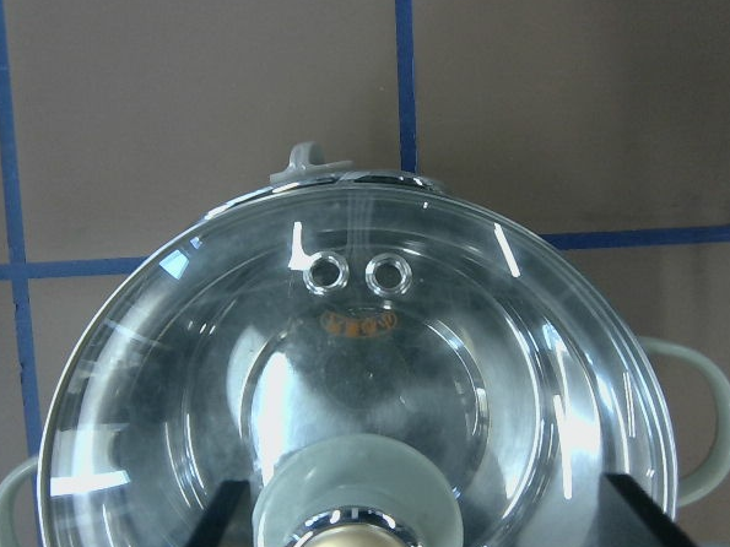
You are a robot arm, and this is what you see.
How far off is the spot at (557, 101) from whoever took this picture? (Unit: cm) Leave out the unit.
33.3

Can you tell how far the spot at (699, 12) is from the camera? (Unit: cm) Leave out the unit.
32.7

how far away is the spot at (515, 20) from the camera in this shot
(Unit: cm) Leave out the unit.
33.1

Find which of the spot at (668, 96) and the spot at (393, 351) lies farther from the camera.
spot at (668, 96)

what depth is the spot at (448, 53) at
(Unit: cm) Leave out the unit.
33.3

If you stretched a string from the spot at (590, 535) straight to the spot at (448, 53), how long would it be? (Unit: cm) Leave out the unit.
26.3

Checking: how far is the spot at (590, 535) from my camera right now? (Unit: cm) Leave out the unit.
23.3

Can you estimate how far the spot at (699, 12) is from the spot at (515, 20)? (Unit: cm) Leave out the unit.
10.9

